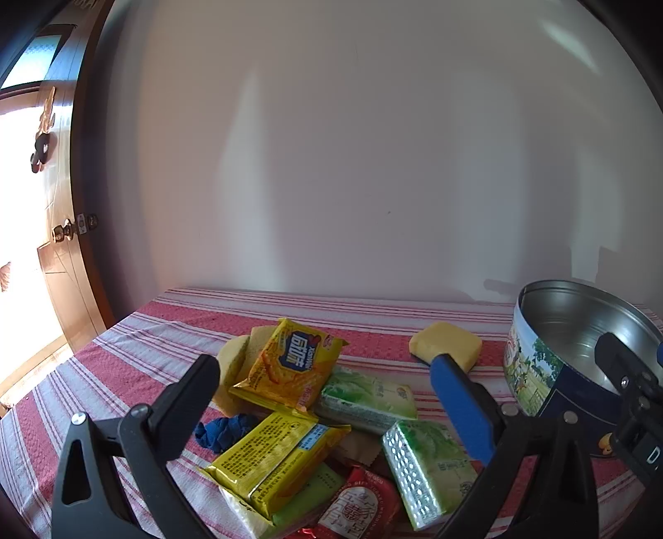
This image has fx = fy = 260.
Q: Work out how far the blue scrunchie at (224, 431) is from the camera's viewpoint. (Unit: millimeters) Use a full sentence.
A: The distance between the lens and the blue scrunchie at (224, 431) is 142 millimeters.
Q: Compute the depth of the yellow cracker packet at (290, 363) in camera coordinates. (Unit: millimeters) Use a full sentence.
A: The estimated depth of the yellow cracker packet at (290, 363) from the camera is 164 millimeters.
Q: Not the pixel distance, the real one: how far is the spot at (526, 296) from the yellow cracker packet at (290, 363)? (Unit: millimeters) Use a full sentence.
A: The Euclidean distance from the spot at (526, 296) to the yellow cracker packet at (290, 363) measures 243 millimeters.
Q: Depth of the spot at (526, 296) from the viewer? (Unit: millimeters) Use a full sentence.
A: The spot at (526, 296) has a depth from the camera of 206 millimeters.
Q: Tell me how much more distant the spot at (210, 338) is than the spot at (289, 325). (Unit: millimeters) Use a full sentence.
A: The depth gap between the spot at (289, 325) and the farther spot at (210, 338) is 85 millimeters.
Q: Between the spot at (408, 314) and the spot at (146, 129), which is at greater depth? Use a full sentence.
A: Comparing the spot at (146, 129) and the spot at (408, 314), the more distant object is the spot at (146, 129).
